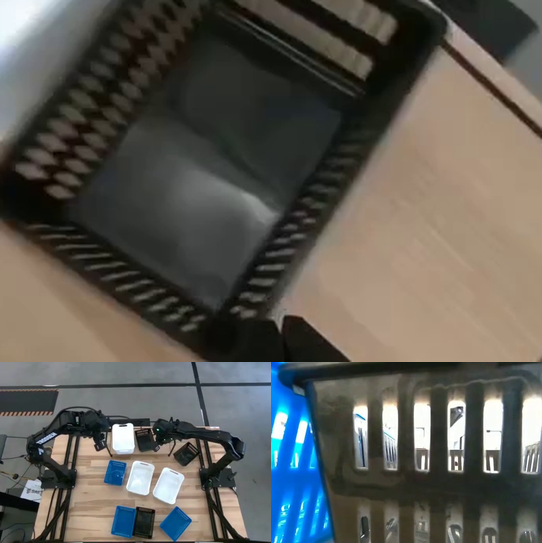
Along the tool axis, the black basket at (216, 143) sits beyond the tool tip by 178 mm.
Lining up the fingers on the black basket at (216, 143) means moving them 14 mm left and 17 mm up.
